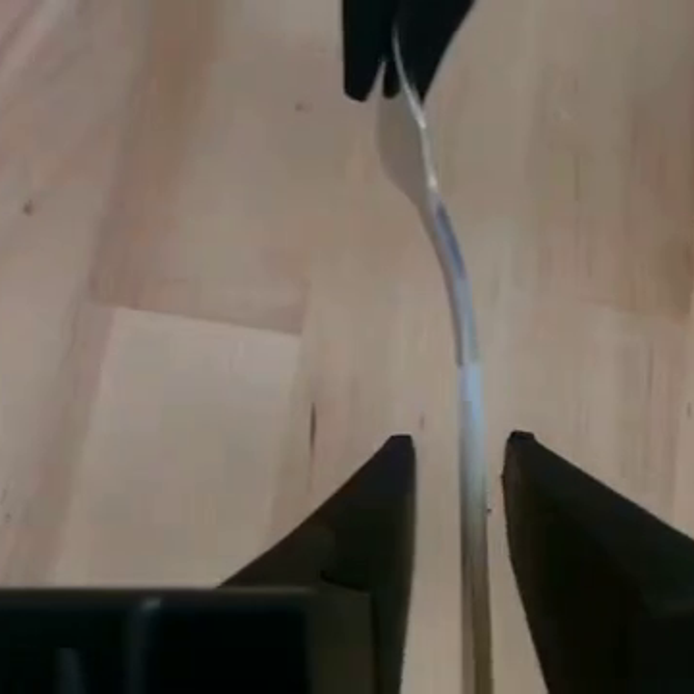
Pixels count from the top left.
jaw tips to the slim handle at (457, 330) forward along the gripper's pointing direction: 0.041 m
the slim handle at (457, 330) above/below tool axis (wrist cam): up 0.009 m
